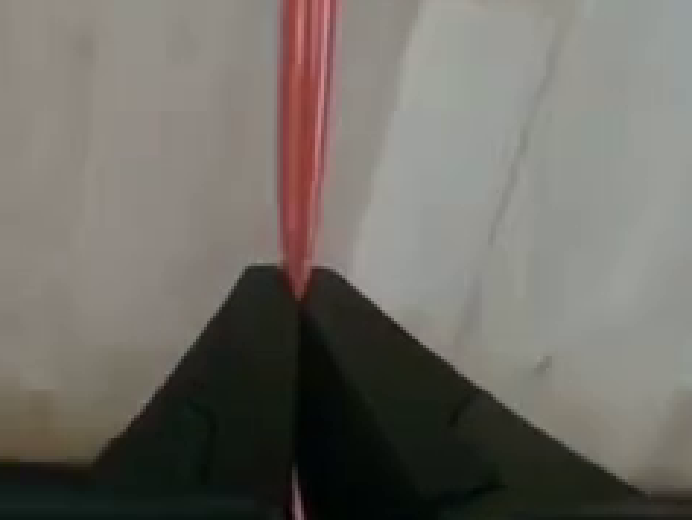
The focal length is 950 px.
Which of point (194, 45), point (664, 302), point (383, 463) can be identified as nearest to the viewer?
point (383, 463)

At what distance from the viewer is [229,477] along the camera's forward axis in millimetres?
62

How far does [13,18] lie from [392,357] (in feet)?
0.628

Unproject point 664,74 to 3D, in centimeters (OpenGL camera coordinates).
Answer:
(9.5, 5.7, -29.9)

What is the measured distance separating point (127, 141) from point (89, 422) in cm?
9.7

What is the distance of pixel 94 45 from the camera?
244mm

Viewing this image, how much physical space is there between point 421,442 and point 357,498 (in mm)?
13

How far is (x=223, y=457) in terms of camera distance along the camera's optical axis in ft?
0.213

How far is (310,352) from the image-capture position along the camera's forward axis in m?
0.088

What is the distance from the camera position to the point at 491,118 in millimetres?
290

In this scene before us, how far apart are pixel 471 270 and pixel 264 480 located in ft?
0.836

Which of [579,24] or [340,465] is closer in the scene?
[340,465]

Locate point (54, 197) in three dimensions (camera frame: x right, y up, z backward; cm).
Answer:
(-8.4, 1.8, -26.2)

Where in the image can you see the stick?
[296, 241]

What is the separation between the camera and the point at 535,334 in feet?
1.089

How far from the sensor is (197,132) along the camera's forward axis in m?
0.263

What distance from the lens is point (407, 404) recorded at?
0.248 ft

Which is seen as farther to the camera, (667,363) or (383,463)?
(667,363)
